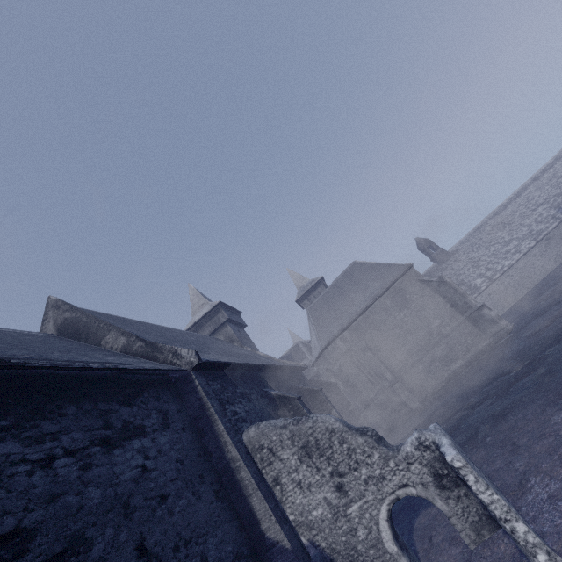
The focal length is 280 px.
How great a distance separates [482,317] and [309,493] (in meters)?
17.7

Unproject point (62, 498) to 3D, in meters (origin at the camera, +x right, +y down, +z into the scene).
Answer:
(-3.23, 3.22, 4.16)

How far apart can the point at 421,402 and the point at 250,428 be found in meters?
16.3

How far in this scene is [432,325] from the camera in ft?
68.0

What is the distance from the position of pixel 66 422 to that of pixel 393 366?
2092 cm

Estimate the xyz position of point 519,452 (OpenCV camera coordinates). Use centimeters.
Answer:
(601, 433, 709)

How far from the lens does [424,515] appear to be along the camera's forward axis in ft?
25.9

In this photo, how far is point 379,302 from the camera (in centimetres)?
2262

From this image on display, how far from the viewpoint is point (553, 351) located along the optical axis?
427 inches

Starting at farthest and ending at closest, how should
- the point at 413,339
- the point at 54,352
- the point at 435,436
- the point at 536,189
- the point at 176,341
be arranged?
the point at 536,189 → the point at 413,339 → the point at 176,341 → the point at 54,352 → the point at 435,436

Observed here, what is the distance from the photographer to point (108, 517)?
4457mm

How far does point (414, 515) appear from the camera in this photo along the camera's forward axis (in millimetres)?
8320

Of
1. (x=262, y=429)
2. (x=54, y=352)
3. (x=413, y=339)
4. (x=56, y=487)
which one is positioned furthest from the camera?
(x=413, y=339)

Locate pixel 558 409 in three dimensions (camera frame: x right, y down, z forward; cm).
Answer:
(730, 339, 741)

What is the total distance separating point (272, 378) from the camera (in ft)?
45.9

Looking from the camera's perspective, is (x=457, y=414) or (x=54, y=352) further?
(x=457, y=414)

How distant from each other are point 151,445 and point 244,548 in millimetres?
3102

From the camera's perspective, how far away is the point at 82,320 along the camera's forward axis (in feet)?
34.4

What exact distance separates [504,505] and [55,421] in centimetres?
749

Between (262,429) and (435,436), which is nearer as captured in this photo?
(435,436)

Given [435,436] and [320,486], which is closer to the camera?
[435,436]

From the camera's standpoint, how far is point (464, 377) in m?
18.1

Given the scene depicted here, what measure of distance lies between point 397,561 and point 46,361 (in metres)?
8.09
